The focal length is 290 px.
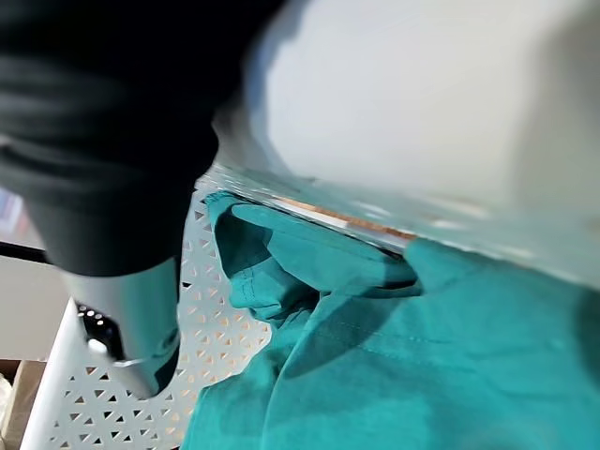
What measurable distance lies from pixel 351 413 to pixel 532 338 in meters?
0.05

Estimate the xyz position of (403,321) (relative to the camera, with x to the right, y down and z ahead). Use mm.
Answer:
(37, 26, 93)

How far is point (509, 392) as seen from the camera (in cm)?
7.0

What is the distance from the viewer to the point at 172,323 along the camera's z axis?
7.5cm

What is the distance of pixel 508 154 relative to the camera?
0.03 metres

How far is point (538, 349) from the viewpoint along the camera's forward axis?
66 mm

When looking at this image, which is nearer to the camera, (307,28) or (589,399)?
(307,28)

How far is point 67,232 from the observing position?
0.05 meters

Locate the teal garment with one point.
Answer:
(422,356)

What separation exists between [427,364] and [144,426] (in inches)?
6.93

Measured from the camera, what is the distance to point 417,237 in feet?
0.28

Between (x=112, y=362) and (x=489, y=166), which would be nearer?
(x=489, y=166)

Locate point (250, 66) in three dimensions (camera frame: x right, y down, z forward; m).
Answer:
(-0.005, -0.026, 0.044)

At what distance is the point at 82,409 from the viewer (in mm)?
151

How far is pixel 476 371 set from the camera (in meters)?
0.08

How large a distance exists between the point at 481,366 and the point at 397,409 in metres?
0.02

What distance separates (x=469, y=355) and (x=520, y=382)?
12 mm

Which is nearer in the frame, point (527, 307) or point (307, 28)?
point (307, 28)
